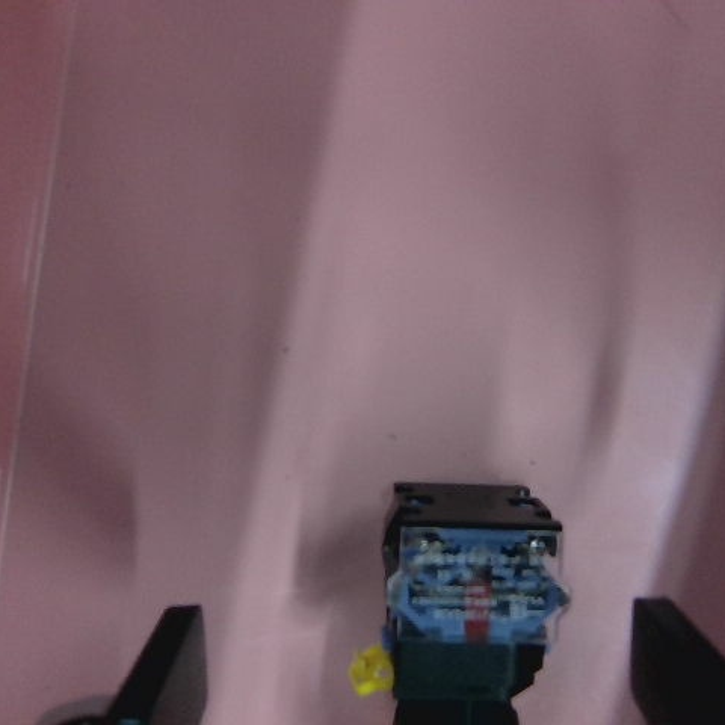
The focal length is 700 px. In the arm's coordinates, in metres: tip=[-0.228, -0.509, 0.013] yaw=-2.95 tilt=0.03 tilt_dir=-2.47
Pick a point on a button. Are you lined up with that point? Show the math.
Button: at (478, 606)
Going straight down, the gripper lands at: (413, 617)
Gap right in the picture ≈ 0.011 m
Gap up in the picture ≈ 0.011 m
Picture right, in the arm's axes = (cos(yaw), sin(yaw)) = (cos(-2.95), sin(-2.95)) = (-0.982, -0.190)
Picture up, in the arm's axes = (-sin(yaw), cos(yaw)) = (0.190, -0.982)
Move = gap right · picture right + gap up · picture up = 0.011 · (-0.982, -0.190) + 0.011 · (0.190, -0.982) = (-0.009, -0.013) m
New position = tip + move = (-0.228, -0.509) + (-0.009, -0.013) = (-0.237, -0.522) m
Length of the move = √((-0.009)² + (-0.013)²) = 0.016 m
Lined up (within 0.02 m)? 0.016 < 0.02, so yes
